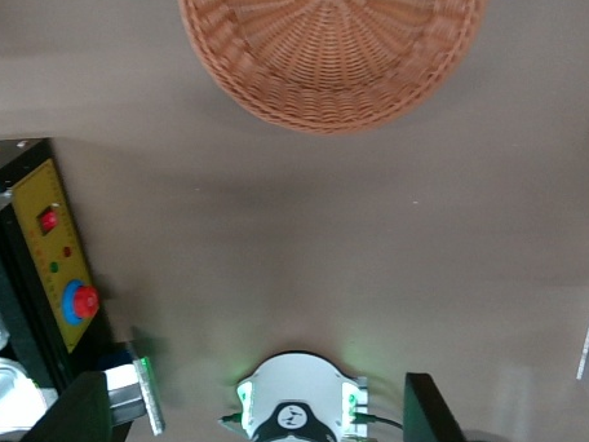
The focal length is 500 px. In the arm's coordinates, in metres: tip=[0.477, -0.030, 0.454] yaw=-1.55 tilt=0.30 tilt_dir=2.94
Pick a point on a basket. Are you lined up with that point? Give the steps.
Basket: pixel (333, 8)
Going straight down, the gripper lands at: (310, 92)
Error right in the image ≈ 0.023 m
Error up in the image ≈ 0.086 m
Image right, in the arm's axes = (cos(yaw), sin(yaw)) = (cos(-1.55), sin(-1.55)) = (0.021, -1.000)
Image up, in the arm's axes = (-sin(yaw), cos(yaw)) = (1.000, 0.021)
Move = error right × image right + error up × image up = 0.023 × (0.021, -1.000) + 0.086 × (1.000, 0.021) = (0.086, -0.021) m
Target = tip + move = (0.477, -0.030) + (0.086, -0.021) = (0.563, -0.051) m
Length of the move = √(0.086² + (-0.021)²) = 0.089 m
Lined up (within 0.02 m)? 0.089 ≥ 0.02, so no
